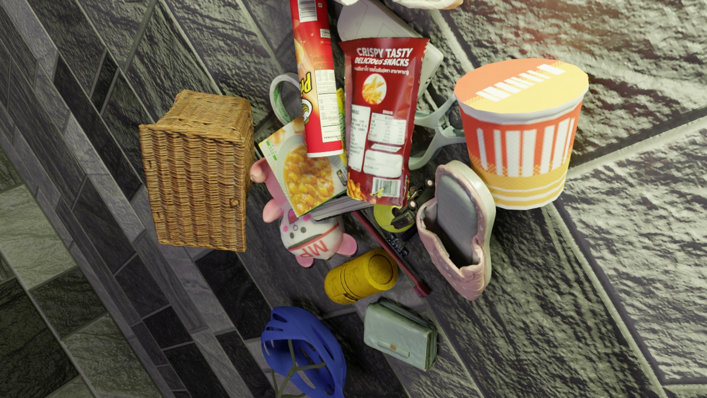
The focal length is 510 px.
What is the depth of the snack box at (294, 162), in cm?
76.0
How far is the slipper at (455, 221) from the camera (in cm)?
63.6
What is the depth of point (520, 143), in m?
0.472
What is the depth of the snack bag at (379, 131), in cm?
65.1
